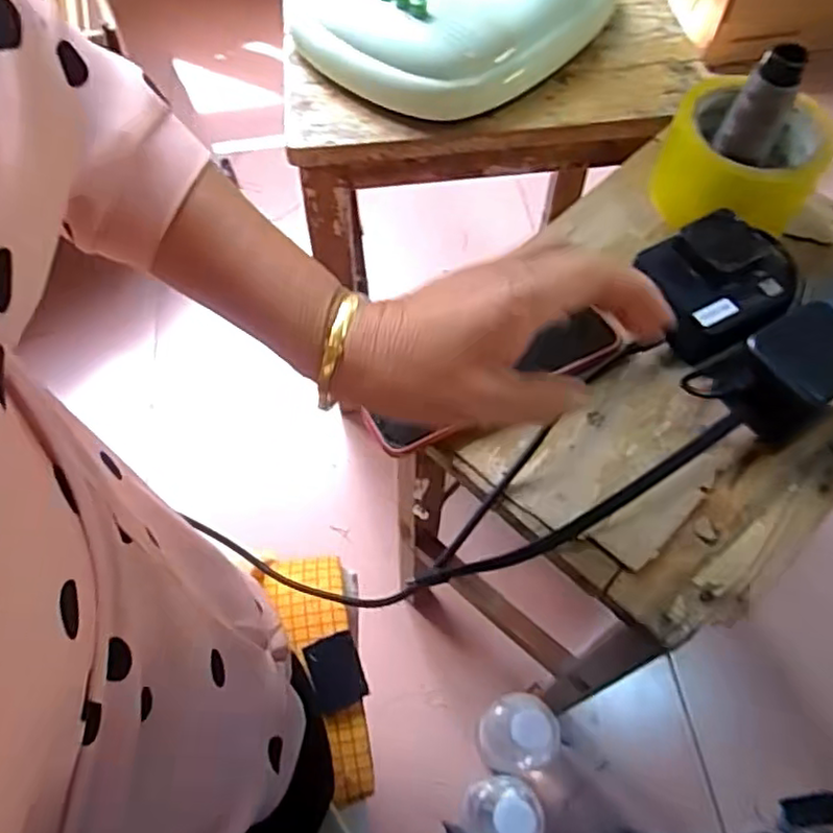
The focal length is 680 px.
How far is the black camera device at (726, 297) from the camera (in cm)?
41.2
